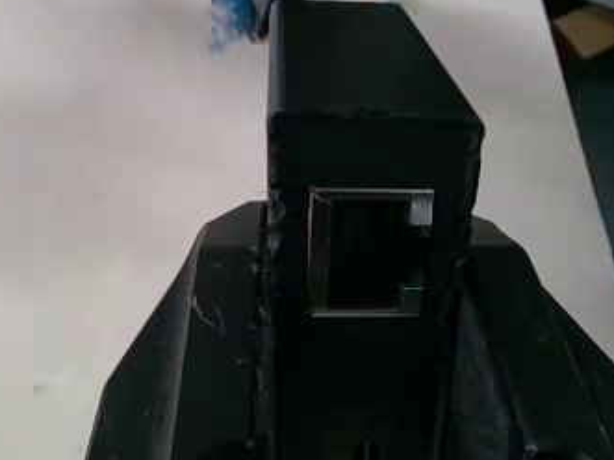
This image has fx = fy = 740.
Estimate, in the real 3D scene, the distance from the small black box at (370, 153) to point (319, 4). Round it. 0.04 m
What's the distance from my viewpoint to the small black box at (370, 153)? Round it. 0.07 m
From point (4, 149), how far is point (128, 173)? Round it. 0.05 m
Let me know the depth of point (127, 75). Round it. 0.29 m
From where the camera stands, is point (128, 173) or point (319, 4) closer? point (319, 4)
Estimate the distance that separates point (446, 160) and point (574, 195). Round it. 0.27 m
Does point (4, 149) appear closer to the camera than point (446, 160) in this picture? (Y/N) N
